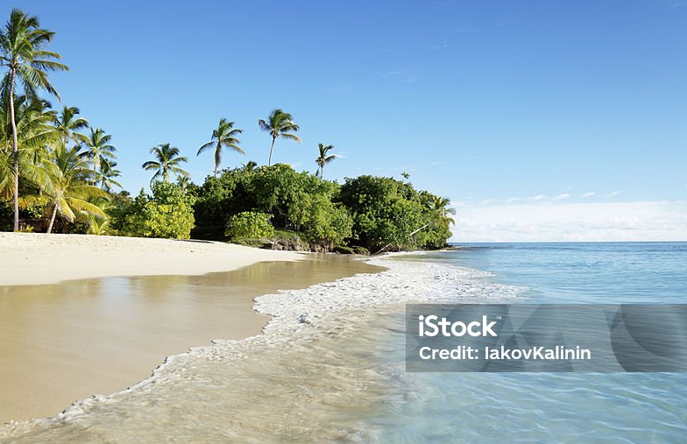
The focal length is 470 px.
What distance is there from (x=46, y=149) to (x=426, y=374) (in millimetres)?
31861

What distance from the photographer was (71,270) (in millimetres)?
13471

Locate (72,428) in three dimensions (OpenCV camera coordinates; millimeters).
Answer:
(-1890, 1442, 3138)

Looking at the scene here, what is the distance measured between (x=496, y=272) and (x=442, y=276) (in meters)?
4.85

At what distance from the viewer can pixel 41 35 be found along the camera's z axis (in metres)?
27.7

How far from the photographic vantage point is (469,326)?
25.7 ft

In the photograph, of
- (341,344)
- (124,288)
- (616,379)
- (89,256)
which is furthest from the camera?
(89,256)

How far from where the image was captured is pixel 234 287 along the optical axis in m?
11.5

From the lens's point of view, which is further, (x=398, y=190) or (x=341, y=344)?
(x=398, y=190)

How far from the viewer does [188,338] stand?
19.6 ft

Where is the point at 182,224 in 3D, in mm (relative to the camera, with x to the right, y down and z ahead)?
(-11627, 214, 33562)

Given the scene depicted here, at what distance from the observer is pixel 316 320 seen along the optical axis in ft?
24.6

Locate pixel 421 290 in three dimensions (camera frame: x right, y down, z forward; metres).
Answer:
(2.02, 1.79, 12.31)

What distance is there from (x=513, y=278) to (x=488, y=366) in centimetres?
1416

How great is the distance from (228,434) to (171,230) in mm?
31984

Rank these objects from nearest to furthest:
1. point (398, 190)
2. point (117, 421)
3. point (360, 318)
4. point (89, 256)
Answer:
point (117, 421)
point (360, 318)
point (89, 256)
point (398, 190)

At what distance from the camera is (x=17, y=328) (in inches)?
224

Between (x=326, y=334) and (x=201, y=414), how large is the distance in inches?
123

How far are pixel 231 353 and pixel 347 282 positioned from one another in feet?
27.8

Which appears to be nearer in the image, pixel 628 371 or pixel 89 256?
pixel 628 371

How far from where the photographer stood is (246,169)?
49.2 meters

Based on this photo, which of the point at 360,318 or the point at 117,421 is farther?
the point at 360,318

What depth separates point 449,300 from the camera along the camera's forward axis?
1050cm
